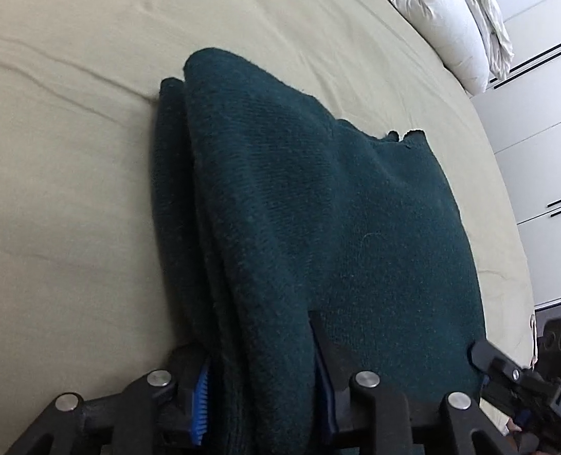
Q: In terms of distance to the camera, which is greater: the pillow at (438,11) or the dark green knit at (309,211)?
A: pillow
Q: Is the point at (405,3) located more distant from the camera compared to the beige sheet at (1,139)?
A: yep
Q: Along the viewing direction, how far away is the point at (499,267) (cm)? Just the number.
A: 51.3
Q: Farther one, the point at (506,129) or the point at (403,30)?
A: point at (506,129)
